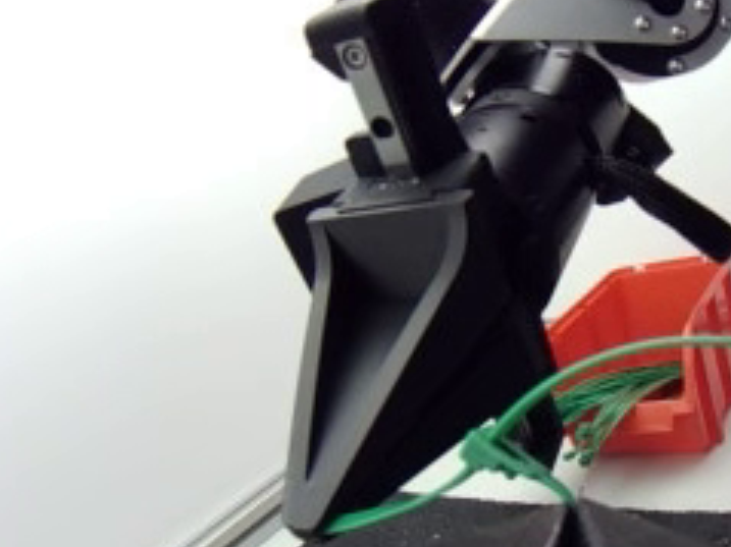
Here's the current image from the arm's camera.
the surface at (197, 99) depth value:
30.5 in
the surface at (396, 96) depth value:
6.5 in
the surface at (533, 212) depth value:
7.5 in
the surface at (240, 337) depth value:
30.7 in
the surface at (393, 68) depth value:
6.4 in
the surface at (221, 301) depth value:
30.4 in
